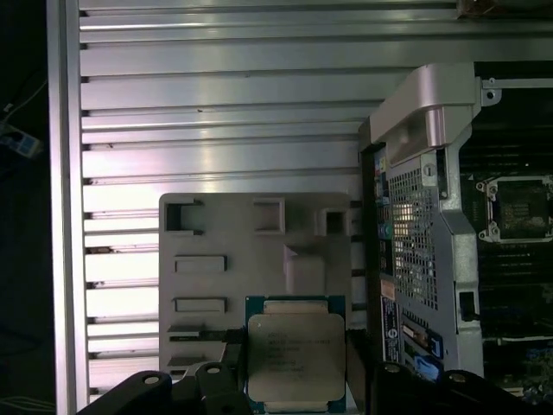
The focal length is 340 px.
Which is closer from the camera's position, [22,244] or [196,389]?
[196,389]

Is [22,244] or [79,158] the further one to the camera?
[22,244]

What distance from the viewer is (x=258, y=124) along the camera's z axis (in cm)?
39.9

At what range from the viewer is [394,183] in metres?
0.330

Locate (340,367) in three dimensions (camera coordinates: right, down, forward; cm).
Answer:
(2.7, 6.6, 14.4)

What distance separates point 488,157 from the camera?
0.384 metres

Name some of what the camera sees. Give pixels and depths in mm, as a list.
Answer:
- socket (518, 208): 383 mm
- held chip (295, 356): 144 mm

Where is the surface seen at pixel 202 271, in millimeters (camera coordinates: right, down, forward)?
(-81, 66, 377)

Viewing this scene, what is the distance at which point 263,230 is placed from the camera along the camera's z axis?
36.6cm

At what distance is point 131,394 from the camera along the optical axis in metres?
0.091

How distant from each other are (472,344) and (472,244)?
0.067 metres

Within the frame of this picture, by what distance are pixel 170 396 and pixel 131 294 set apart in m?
0.321

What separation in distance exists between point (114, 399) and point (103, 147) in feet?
1.207

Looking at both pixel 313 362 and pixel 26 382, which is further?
pixel 26 382

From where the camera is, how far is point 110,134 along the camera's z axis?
0.393 m

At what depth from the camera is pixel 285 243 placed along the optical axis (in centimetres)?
38.8

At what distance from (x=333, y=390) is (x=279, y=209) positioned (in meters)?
0.223

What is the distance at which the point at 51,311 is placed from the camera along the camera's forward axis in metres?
1.185
